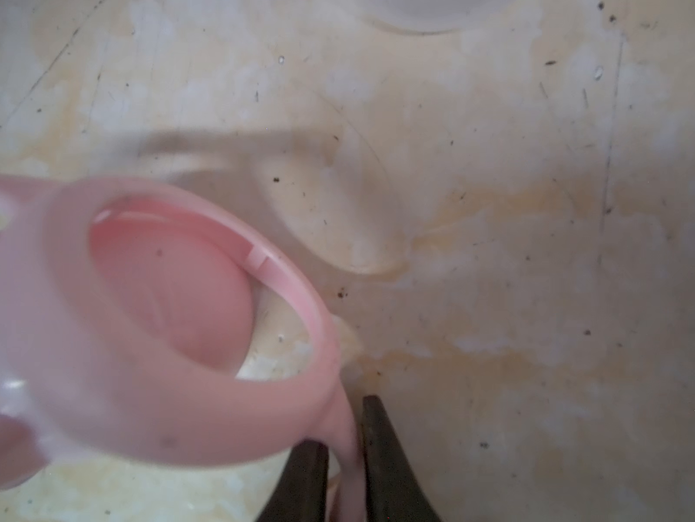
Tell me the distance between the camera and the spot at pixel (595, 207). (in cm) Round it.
9
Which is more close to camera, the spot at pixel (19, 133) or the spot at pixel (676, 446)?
spot at pixel (676, 446)
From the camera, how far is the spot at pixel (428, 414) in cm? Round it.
10
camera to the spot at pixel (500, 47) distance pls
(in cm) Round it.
10
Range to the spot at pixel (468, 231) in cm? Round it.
10
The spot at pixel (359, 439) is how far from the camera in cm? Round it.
9
